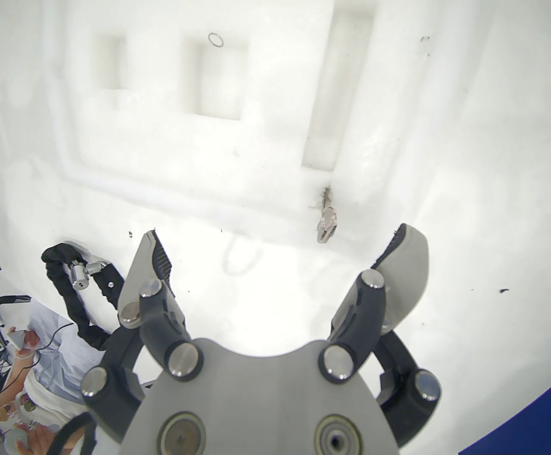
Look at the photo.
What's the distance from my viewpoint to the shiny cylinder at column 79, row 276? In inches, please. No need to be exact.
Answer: 11
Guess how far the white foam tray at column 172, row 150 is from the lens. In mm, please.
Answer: 165
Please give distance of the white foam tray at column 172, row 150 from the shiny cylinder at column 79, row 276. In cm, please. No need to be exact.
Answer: 25
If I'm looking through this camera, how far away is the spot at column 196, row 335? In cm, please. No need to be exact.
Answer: 31
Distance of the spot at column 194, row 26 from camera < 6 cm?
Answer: no
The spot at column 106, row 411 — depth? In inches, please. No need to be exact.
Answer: 2
